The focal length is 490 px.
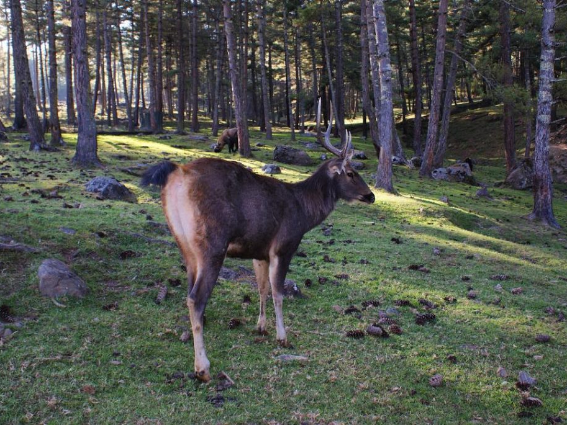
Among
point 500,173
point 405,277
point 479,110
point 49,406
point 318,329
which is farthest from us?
point 479,110

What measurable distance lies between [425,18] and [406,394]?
40380mm

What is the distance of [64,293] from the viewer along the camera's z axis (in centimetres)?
654

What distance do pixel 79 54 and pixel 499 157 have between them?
1288 inches

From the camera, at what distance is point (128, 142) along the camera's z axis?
28.6m

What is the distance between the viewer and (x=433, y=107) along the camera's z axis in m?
23.6

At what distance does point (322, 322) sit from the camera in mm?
6917

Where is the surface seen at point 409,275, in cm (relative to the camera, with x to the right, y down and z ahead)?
(236, 119, 918)

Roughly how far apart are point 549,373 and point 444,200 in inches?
500

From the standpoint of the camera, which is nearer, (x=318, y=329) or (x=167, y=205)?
(x=167, y=205)

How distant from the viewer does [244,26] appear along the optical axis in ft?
141

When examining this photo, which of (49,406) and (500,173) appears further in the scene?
(500,173)

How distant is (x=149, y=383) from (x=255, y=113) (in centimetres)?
5780

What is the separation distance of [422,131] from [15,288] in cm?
4675

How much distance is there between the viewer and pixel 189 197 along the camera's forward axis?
5413mm

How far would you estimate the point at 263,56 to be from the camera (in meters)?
34.9

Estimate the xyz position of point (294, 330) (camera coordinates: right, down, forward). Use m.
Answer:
(0.15, 1.58, 6.60)

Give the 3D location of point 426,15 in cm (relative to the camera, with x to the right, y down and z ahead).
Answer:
(1079, -1491, 3697)

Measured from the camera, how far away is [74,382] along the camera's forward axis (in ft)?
15.8

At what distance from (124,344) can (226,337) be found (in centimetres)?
123

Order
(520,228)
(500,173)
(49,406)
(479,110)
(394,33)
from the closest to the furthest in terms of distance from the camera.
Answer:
(49,406) → (520,228) → (500,173) → (394,33) → (479,110)

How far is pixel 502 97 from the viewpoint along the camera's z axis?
21.6 m

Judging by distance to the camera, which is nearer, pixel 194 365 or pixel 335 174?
pixel 194 365
